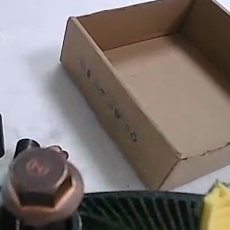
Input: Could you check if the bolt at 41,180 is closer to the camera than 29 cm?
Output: Yes.
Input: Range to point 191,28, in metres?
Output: 0.498 m.
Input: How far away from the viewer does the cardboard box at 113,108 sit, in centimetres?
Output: 37.0 cm.
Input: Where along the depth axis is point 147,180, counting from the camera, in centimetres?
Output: 35.6 cm.
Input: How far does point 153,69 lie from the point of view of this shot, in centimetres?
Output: 46.5 cm.
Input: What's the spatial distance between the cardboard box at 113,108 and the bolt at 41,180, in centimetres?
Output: 25.2 cm.
